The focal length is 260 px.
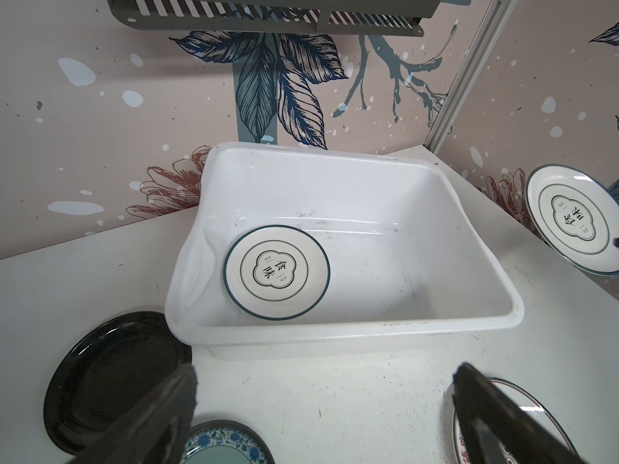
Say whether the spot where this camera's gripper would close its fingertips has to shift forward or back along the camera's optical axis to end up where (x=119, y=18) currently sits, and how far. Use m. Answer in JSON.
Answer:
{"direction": "forward", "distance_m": 0.130}

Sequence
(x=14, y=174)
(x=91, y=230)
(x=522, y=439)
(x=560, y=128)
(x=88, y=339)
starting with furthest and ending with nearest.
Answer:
1. (x=560, y=128)
2. (x=91, y=230)
3. (x=14, y=174)
4. (x=88, y=339)
5. (x=522, y=439)

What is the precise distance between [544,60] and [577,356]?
0.59m

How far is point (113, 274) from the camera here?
435 millimetres

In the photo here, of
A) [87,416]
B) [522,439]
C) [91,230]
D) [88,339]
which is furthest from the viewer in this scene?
[91,230]

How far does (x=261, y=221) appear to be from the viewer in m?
0.53

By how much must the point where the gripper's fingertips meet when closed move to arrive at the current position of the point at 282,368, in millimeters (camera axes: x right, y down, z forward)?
(-42, 132, 283)

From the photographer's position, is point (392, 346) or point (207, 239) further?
point (392, 346)

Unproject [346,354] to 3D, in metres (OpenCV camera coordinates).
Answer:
(0.058, 0.174, 0.399)

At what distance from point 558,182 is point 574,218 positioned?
0.204ft

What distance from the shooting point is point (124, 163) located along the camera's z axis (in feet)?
1.46

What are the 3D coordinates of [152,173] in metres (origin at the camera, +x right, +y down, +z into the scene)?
(-0.276, -0.097, 0.477)

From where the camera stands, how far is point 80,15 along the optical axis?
31.5cm

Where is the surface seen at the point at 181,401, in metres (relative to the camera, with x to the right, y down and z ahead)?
(-0.041, 0.051, 0.089)

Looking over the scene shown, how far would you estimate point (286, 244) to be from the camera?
49.5 centimetres

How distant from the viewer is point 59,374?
12.94 inches

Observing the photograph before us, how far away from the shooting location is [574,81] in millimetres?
527

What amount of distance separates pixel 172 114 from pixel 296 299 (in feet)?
1.14

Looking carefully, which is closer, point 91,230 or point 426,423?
point 426,423

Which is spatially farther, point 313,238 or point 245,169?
point 313,238

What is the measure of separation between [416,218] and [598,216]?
0.28 meters

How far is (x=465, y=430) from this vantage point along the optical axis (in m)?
0.09

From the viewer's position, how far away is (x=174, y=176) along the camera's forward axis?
19.78 inches

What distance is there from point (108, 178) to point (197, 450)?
0.40 meters

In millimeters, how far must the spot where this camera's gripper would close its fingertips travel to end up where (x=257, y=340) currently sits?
181

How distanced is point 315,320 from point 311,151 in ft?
0.89

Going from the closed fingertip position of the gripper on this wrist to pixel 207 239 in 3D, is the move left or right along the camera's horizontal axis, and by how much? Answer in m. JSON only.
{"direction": "left", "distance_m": 0.137}
